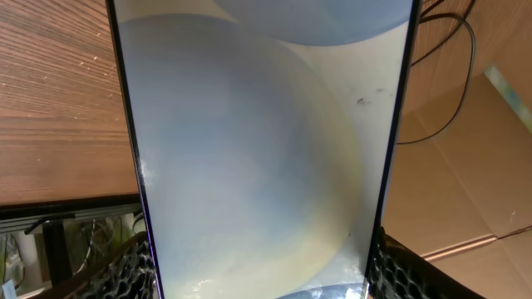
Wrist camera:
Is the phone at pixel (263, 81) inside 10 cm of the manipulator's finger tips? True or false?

true

